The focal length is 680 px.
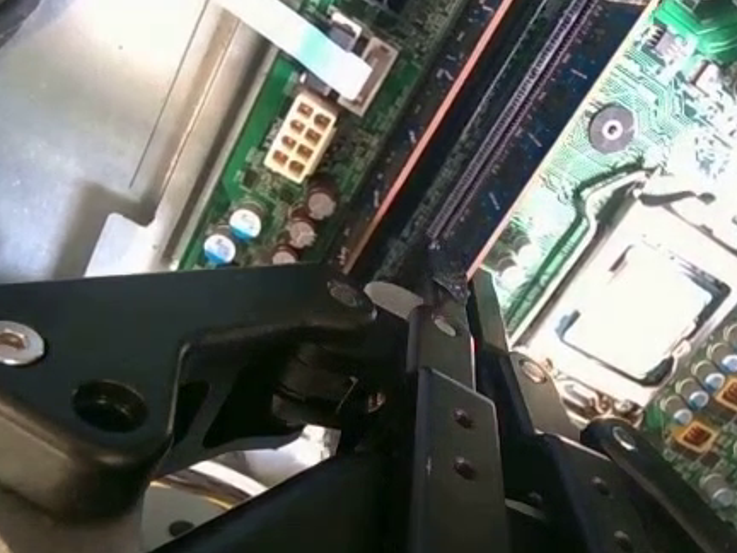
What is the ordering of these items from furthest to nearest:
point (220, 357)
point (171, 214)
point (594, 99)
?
point (171, 214) → point (594, 99) → point (220, 357)

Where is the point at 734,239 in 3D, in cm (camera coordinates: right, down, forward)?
(10.2, -1.0, 18.1)

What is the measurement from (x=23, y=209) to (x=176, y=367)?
141 mm

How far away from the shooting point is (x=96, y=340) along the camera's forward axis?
8.0 cm

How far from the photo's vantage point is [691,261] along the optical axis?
0.594 feet

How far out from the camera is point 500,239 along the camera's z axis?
182mm

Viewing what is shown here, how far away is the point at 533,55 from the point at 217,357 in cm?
10.3

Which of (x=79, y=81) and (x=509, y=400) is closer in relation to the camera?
(x=509, y=400)

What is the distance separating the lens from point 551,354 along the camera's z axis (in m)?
0.193

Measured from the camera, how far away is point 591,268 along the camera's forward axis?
0.182 meters

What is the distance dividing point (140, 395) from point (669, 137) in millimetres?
149

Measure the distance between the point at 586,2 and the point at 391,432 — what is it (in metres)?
0.108

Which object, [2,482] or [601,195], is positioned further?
[601,195]

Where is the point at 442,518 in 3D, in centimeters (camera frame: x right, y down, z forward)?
(0.8, 2.7, 7.2)

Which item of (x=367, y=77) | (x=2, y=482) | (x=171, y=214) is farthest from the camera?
(x=171, y=214)

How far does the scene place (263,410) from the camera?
0.106m

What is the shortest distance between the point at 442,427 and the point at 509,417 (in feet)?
0.084

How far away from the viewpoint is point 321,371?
107 millimetres

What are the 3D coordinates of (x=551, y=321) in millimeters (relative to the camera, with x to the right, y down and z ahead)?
(52, 13, 189)

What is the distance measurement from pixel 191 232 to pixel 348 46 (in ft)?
0.230

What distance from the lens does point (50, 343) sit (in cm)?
7.6

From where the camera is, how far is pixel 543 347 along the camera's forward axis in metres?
0.192
